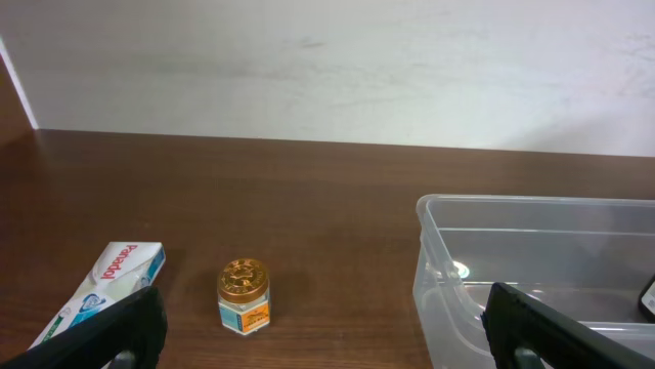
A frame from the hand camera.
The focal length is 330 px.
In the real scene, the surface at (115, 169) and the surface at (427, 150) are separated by 524mm, point to point.
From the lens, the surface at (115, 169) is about 504mm away.
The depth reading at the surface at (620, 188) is 521mm.
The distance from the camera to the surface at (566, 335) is 65mm.
